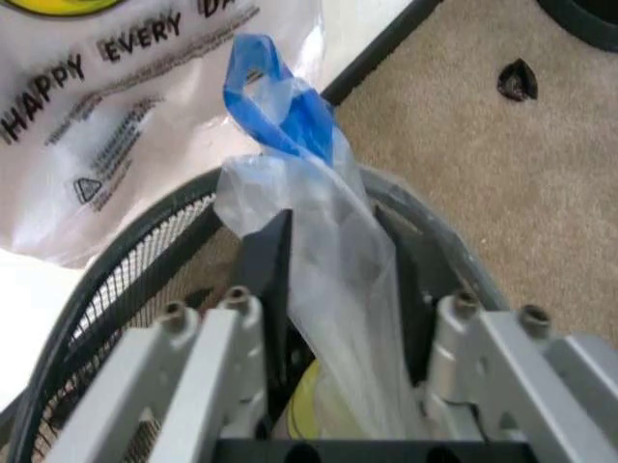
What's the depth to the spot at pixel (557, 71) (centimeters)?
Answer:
The distance between the lens and the spot at pixel (557, 71) is 53.2 centimeters.
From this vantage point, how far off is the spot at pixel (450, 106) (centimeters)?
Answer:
The estimated depth of the spot at pixel (450, 106) from the camera is 54.4 centimeters.
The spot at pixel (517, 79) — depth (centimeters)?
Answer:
The spot at pixel (517, 79) has a depth from the camera of 53.4 centimeters.
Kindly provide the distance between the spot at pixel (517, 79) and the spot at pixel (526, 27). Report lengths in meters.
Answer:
The distance separating the spot at pixel (517, 79) and the spot at pixel (526, 27) is roughly 0.096 meters.
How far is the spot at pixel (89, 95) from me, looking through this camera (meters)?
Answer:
Looking through the camera, the spot at pixel (89, 95) is about 0.258 meters away.
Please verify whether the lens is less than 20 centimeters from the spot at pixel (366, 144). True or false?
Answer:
false
